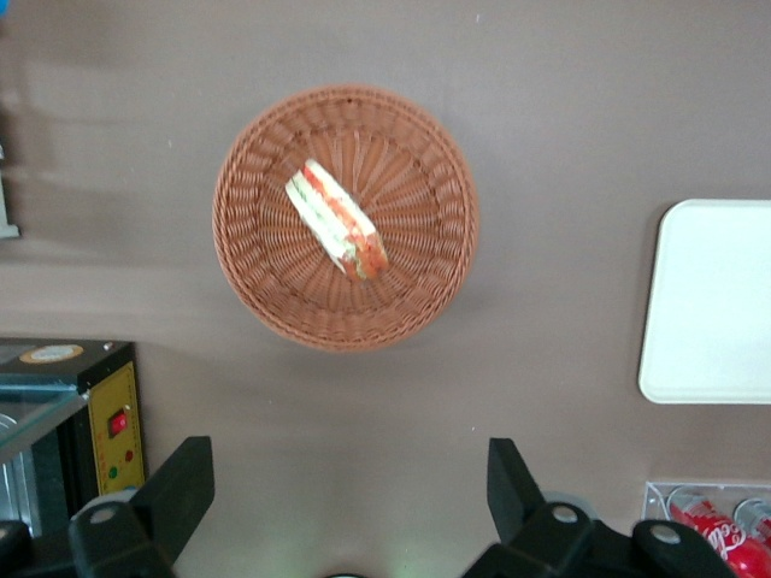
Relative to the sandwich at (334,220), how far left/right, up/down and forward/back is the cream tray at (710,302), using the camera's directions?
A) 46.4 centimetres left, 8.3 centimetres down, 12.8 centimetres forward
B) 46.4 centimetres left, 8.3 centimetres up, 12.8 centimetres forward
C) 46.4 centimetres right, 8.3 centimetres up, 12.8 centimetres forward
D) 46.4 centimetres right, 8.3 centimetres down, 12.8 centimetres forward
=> D) 46.4 centimetres right, 8.3 centimetres down, 12.8 centimetres forward
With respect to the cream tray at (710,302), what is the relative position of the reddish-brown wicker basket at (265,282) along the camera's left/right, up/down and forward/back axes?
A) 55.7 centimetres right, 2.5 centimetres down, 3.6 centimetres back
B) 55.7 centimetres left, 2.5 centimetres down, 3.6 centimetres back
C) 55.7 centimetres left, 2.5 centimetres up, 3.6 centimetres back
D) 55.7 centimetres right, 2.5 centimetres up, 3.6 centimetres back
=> C) 55.7 centimetres left, 2.5 centimetres up, 3.6 centimetres back
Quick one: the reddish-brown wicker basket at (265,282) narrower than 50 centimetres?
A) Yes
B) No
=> A) Yes
